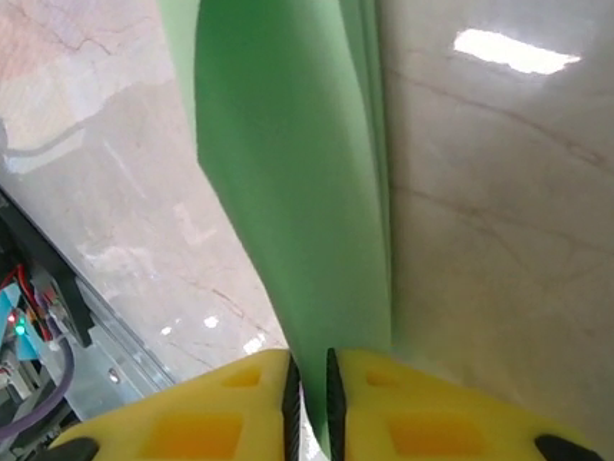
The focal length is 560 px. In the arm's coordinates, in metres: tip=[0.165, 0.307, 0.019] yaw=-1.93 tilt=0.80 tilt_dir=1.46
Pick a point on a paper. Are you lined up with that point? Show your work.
Paper: at (282, 106)
Going straight down, the gripper lands at: (312, 377)
Gap right in the picture ≈ -0.007 m
Gap up in the picture ≈ 0.048 m
Picture right, in the arm's axes = (cos(yaw), sin(yaw)) = (cos(-1.93), sin(-1.93)) = (-0.352, -0.936)
Picture up, in the arm's axes = (-sin(yaw), cos(yaw)) = (0.936, -0.352)
Move = gap right × picture right + gap up × picture up = -0.007 × (-0.352, -0.936) + 0.048 × (0.936, -0.352) = (0.047, -0.010) m
Goal = tip + move = (0.165, 0.307) + (0.047, -0.010) = (0.212, 0.297) m
Distance to move = √(0.047² + (-0.010)²) = 0.048 m
Lined up (within 0.02 m)? 0.048 ≥ 0.02, so no
